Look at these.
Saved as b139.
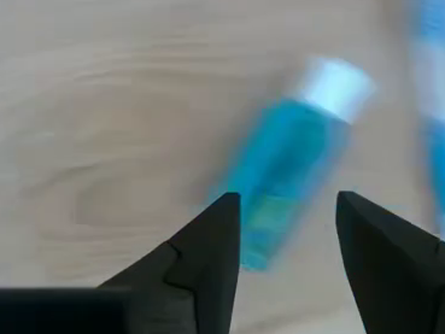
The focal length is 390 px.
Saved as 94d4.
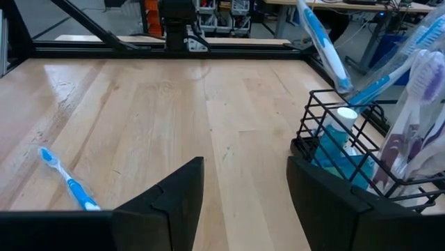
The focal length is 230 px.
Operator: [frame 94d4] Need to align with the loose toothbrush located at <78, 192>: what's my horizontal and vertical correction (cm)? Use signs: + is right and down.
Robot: -17.7, 10.5
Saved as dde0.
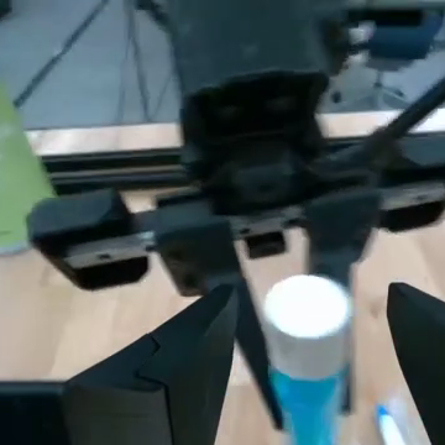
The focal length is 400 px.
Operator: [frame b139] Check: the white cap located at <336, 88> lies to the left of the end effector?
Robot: No
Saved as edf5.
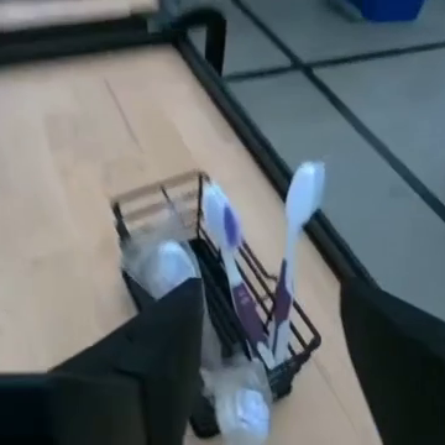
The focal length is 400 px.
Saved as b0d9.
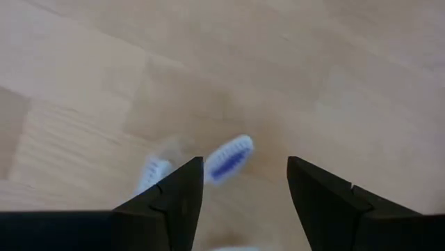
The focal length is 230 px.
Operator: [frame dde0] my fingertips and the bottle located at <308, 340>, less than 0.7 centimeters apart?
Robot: No
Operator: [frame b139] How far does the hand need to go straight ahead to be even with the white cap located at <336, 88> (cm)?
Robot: 7.2
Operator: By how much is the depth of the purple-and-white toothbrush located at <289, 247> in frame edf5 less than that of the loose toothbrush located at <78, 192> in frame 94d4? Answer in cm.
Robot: 4.3
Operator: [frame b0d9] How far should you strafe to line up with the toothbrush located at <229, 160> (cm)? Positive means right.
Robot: -0.7
